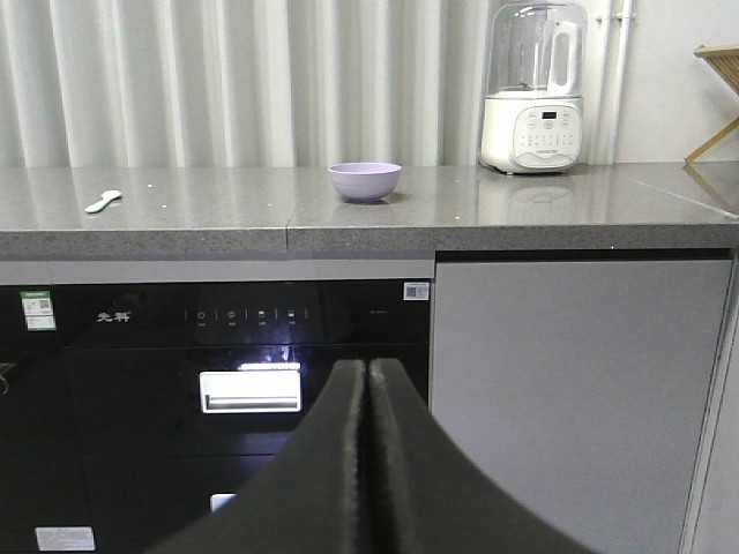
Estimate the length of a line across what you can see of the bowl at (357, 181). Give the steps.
Real size ~ 11.4 cm
Endpoints: (331, 181), (397, 181)
Size in the image = 397 - 331 = 66 px
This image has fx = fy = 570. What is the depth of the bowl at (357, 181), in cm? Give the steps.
Distance from the camera = focal length * real size / size in the image = 570 * 11.4 / 66 = 98.5 cm
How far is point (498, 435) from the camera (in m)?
0.969
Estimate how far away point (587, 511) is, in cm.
102.0
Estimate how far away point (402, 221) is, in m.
0.880
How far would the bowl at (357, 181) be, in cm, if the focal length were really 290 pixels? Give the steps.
Distance from the camera = focal length * real size / size in the image = 290 * 11.4 / 66 = 50.1 cm
